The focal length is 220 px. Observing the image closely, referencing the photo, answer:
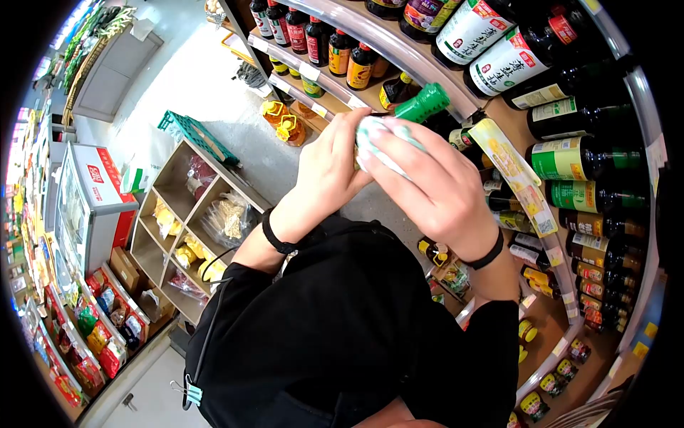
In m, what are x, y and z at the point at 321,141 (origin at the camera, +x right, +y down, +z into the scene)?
(-0.023, -0.094, 0.261)

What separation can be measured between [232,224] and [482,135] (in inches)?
38.99

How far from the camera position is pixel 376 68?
492 mm

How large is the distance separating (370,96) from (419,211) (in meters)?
0.58

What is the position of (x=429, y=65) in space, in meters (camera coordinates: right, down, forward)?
(0.142, -0.241, 0.266)

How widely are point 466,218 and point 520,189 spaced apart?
0.27 m

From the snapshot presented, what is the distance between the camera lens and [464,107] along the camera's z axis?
0.28 m

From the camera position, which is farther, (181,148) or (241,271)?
(181,148)

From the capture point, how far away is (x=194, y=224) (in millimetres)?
828

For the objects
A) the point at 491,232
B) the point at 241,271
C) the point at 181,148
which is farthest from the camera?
the point at 181,148

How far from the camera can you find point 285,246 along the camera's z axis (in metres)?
0.35

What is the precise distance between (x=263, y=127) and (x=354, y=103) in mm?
1164

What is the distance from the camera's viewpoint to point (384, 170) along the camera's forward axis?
0.613 ft

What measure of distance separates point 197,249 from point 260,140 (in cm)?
97.9

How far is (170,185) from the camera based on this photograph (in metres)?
0.85

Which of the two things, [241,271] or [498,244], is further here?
[241,271]

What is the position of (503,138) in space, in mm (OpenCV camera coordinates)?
(269, -130, 270)

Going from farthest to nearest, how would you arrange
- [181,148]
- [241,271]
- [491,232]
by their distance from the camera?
[181,148]
[241,271]
[491,232]

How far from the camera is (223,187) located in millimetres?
923

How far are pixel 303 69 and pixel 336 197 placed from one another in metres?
0.53

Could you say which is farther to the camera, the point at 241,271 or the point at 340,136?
the point at 241,271

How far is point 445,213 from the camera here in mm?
166

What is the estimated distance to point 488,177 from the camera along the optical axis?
0.60 meters
